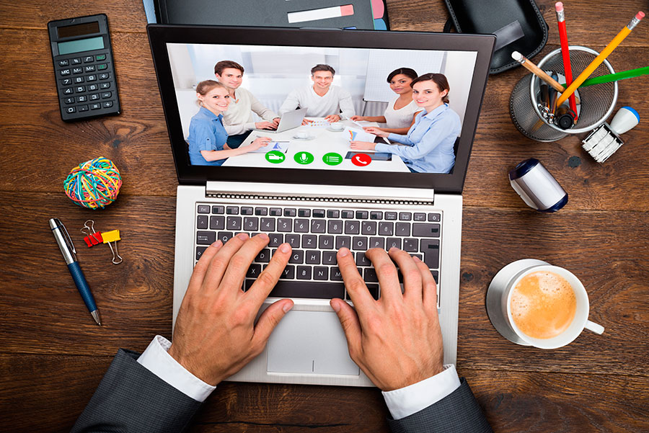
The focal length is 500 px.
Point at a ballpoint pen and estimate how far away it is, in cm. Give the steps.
Location: (73, 266)
Edge pixels: (53, 218), (99, 325)
Size in the image = √((99 - 53)² + (325 - 218)²) = 116 px
Physical size ≈ 13.5 cm
Depth = focal length · physical size / size in the image = 500 · 13.5 / 116 = 58.2 cm
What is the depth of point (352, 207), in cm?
55.3
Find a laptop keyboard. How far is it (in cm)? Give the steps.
Location: (322, 243)
Edge pixels: (197, 236), (439, 247)
Size in the image = √((439 - 197)² + (247 - 236)²) = 242 px
Physical size ≈ 26.7 cm
Depth = focal length · physical size / size in the image = 500 · 26.7 / 242 = 55.2 cm
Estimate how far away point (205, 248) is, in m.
0.554
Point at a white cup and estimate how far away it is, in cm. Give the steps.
Location: (505, 305)
Edge pixels: (489, 289), (603, 328)
Size in the image = √((603 - 489)² + (328 - 289)²) = 120 px
Physical size ≈ 12.7 cm
Depth = focal length · physical size / size in the image = 500 · 12.7 / 120 = 52.9 cm
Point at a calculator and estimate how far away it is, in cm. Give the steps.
Location: (84, 67)
Edge pixels: (76, 18), (91, 116)
Size in the image = √((91 - 76)² + (116 - 18)²) = 99 px
Physical size ≈ 11.7 cm
Depth = focal length · physical size / size in the image = 500 · 11.7 / 99 = 59.1 cm
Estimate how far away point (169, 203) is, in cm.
59.4
